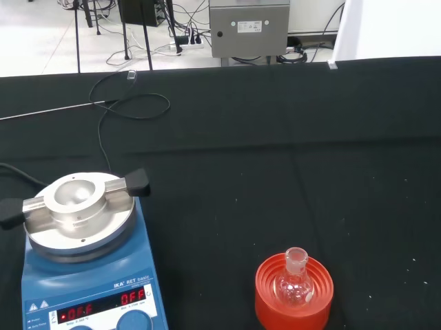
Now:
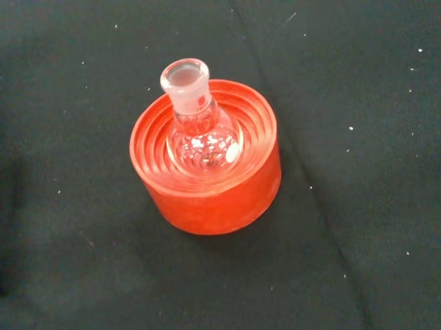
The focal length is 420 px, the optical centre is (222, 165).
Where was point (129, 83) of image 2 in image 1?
[244, 235]
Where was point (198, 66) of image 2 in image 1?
[303, 253]
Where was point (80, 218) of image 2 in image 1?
[212, 310]
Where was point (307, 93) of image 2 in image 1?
[348, 270]
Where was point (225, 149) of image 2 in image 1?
[304, 294]
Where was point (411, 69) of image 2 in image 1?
[409, 272]
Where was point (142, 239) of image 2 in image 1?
out of view
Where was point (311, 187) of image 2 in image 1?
[344, 325]
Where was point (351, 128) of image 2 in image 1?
[370, 298]
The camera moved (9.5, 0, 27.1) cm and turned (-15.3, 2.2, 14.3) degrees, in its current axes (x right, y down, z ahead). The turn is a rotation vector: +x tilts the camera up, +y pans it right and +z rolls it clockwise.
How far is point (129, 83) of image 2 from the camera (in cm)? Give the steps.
Match in image 1: (244, 235)
Lens distortion: small
With the camera's turn undone = (244, 235) rotated by (15.3, -2.2, -14.3) degrees = (230, 118)
Disparity in x = 230 - 129 = 101 px
Pixels from centre = 230 - 222 = 8 px
Depth = (focal length × move right - pixels from centre × move ahead) / disparity = (420 × 9.5 - 8 × 27.1) / 101 = (3990 - 216.8) / 101 = 3773.2 / 101 = 37.4 cm
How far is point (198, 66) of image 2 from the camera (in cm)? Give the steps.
Match in image 1: (303, 253)
Lens distortion: small
With the camera's turn undone = (303, 253) rotated by (15.3, -2.2, -14.3) degrees = (290, 120)
Disparity in x = 290 - 198 = 92 px
Pixels from centre = 290 - 222 = 68 px
Depth = (focal length × move right - pixels from centre × move ahead) / disparity = (420 × 9.5 - 68 × 27.1) / 92 = (3990 - 1842.8) / 92 = 2147.2 / 92 = 23.3 cm
